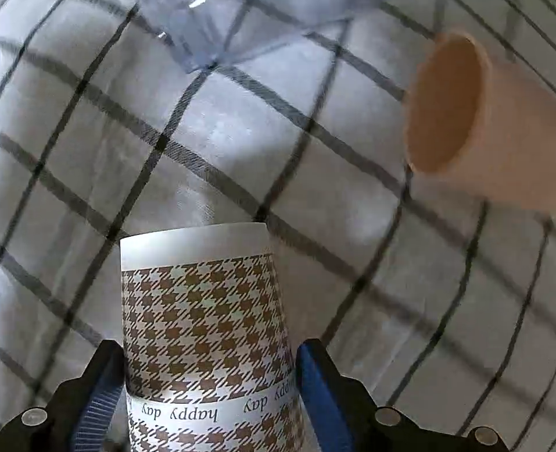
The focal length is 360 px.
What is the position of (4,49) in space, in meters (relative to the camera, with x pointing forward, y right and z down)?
(0.169, -0.176, -0.128)

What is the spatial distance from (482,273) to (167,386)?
18.1cm

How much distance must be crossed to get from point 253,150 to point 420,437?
14.8 cm

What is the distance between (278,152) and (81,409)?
5.75 inches

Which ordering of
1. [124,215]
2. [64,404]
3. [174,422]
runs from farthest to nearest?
1. [124,215]
2. [174,422]
3. [64,404]

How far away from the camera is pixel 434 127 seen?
17.4 centimetres

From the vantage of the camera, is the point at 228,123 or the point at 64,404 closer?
the point at 64,404

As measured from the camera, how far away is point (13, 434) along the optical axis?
0.052 metres

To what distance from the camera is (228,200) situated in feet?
0.580

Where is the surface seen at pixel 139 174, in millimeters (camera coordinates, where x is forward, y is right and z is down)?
(173, -70, -27)

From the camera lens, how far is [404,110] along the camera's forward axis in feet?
0.619

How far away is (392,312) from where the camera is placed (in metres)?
0.180

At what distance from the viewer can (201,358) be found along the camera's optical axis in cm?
9.6

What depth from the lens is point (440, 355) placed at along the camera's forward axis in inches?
7.14

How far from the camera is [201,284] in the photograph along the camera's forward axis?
0.336 feet

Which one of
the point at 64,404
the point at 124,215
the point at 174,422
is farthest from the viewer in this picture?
the point at 124,215

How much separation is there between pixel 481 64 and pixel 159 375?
164mm

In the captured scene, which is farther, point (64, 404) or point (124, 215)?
point (124, 215)

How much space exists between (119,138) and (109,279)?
0.247ft

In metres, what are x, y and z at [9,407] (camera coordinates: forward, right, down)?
(0.156, -0.165, 0.114)

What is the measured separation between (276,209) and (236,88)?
68 mm

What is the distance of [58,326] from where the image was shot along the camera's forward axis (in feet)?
0.539

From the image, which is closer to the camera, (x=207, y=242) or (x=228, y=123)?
(x=207, y=242)
